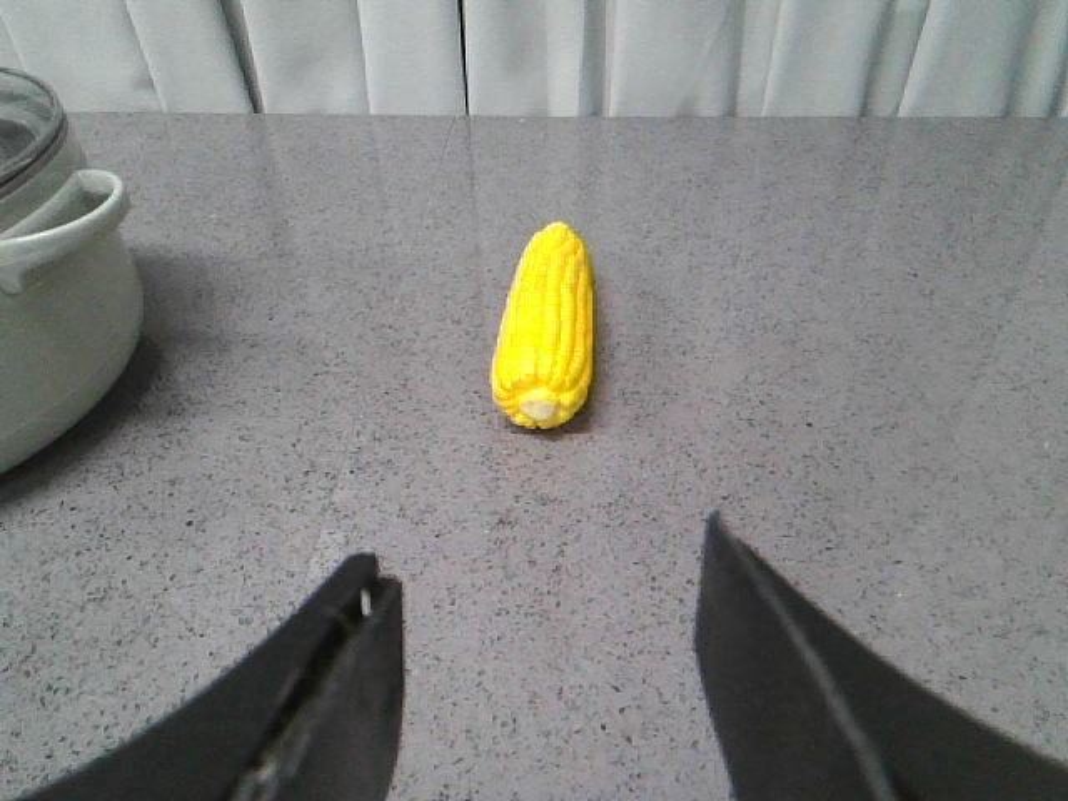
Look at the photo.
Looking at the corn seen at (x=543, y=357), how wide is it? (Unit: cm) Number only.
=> 5
